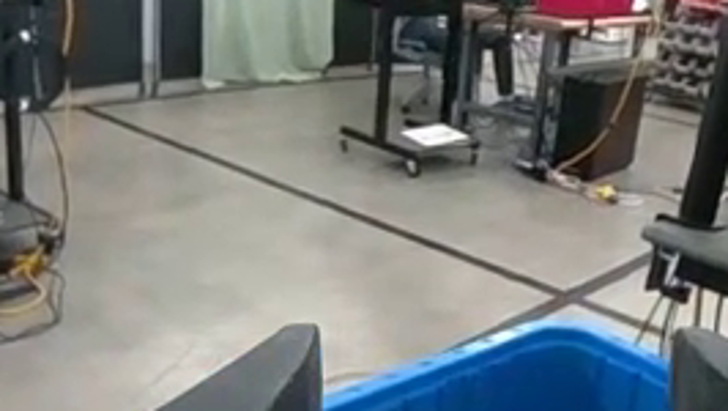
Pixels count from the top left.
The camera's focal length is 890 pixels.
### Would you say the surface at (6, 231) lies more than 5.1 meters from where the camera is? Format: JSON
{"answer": false}

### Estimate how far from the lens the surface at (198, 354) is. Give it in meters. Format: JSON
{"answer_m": 3.12}

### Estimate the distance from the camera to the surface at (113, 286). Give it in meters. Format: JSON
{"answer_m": 3.61}

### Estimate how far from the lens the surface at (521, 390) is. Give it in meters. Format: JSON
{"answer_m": 0.66}

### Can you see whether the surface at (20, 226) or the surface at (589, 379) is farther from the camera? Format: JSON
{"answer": "surface at (20, 226)"}

